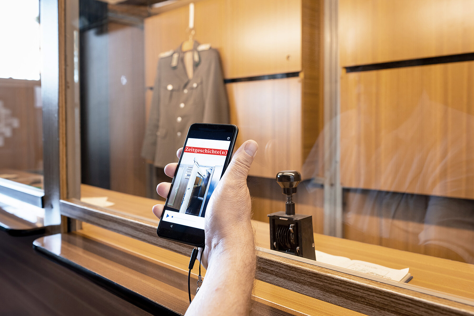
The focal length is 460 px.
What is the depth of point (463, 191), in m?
0.559
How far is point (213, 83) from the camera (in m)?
0.715
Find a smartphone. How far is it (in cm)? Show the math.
Pixel: (196, 181)
Opposite edges: (174, 240), (217, 124)
Apparent size = sqrt((217 - 174)^2 + (240 - 124)^2) = 124 px
Actual size: about 14.0 cm
Depth = focal length * actual size / apparent size = 460 * 14.0 / 124 = 51.9 cm
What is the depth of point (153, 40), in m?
0.783
